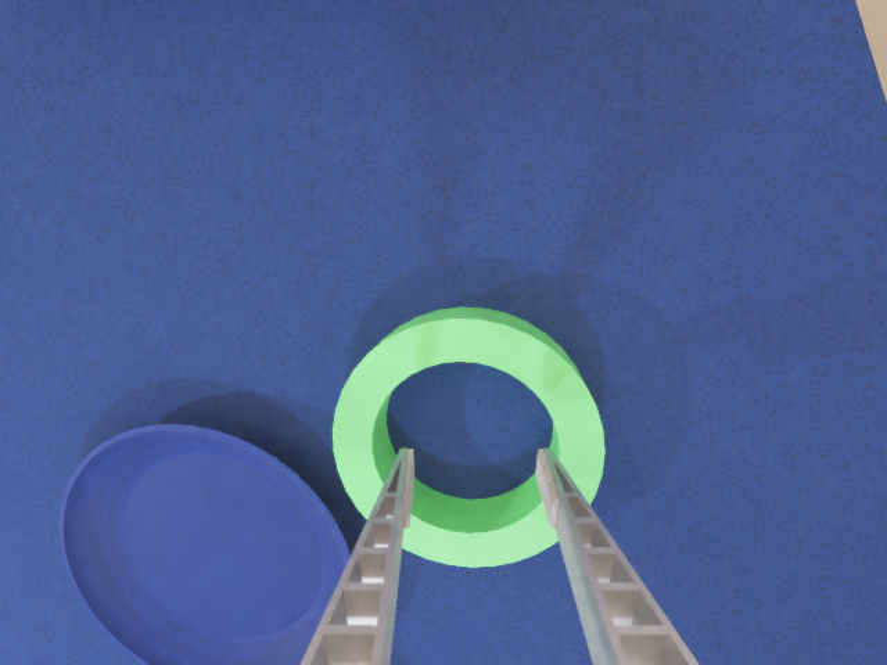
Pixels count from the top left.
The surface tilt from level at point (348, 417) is 0 deg.
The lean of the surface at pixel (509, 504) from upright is 0 deg.
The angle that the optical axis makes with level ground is 74 deg.
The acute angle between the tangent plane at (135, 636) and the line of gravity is 48 deg.
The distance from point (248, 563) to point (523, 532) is 14.8 centimeters.
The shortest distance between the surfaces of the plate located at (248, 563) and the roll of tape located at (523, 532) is 1.7 centimeters.
